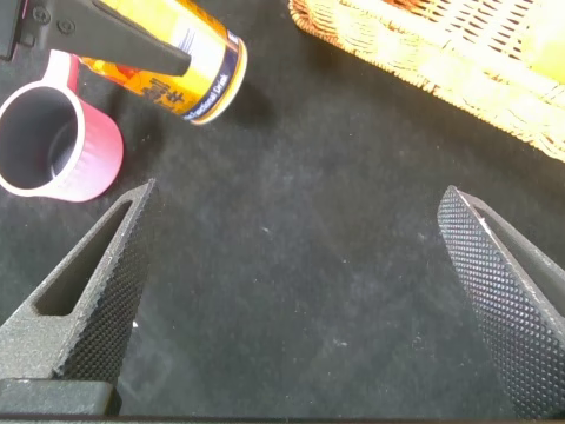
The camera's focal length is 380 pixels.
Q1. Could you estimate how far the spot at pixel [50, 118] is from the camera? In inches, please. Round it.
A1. I'd say 12 inches.

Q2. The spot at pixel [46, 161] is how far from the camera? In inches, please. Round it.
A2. 13 inches or so.

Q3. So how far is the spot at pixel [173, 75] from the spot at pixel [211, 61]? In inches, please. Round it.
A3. Best guess: 1 inch.

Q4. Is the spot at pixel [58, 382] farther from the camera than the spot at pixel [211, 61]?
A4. No.

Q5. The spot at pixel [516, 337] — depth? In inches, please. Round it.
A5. The depth is 4 inches.

